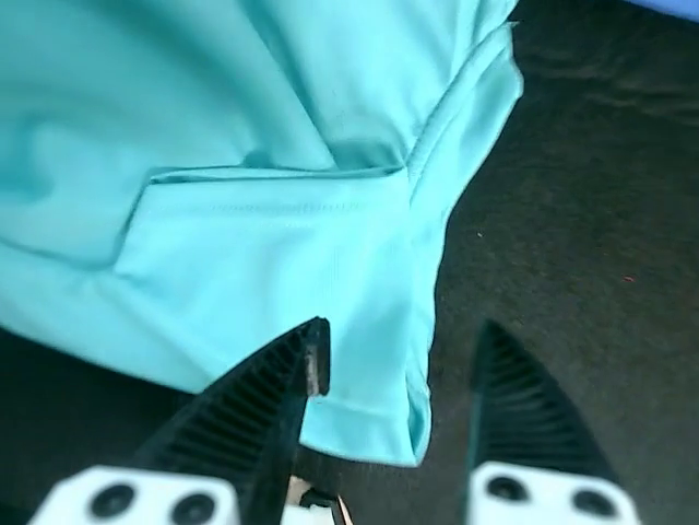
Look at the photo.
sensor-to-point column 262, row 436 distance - 9.2 cm
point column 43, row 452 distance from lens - 23.0 cm
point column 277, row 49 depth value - 17.3 cm
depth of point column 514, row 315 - 21.8 cm
